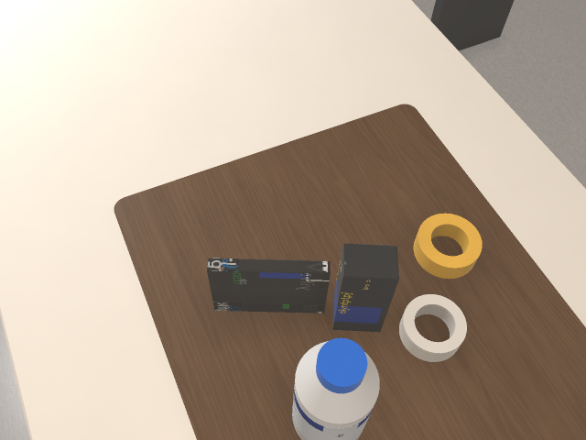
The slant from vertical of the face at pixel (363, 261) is 90°.
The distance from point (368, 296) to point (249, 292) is 9.3 cm.
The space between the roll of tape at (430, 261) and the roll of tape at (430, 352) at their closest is 2.8 cm.
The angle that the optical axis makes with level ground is 56°.
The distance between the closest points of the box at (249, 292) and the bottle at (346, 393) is 5.4 cm.
